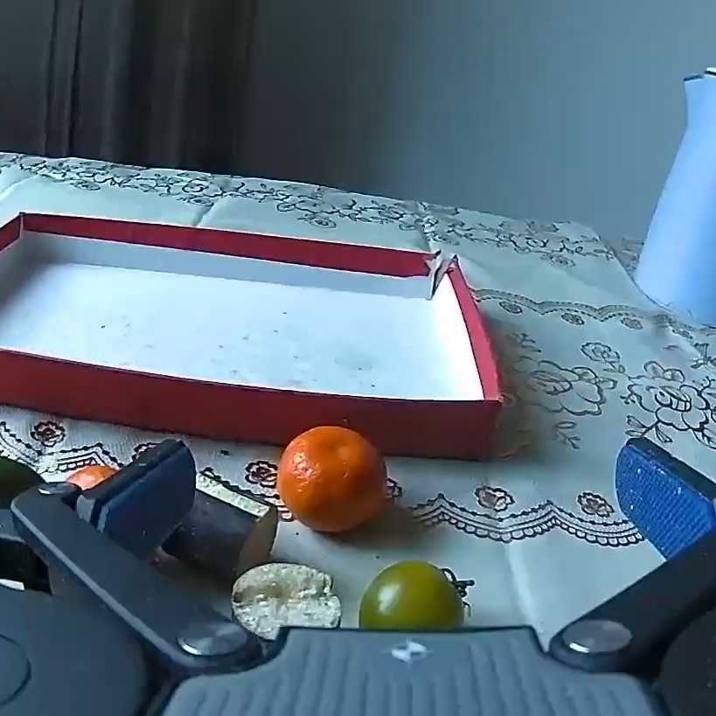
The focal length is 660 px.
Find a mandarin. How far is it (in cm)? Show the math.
Location: (333, 478)
Endpoints: (276, 479), (385, 479)
Span in pixels = 385 - 276 = 109 px
True span ≈ 4.3 cm
Depth = focal length * true span / span in pixels = 660 * 4.3 / 109 = 26.0 cm
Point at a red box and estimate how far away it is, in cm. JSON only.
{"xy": [185, 398], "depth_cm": 27.6}
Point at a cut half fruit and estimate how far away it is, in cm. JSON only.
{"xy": [286, 598], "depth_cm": 18.1}
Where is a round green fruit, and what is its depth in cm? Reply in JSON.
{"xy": [412, 596], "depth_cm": 19.4}
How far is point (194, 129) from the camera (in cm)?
132.3
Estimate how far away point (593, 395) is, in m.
0.40
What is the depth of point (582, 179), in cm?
118.4
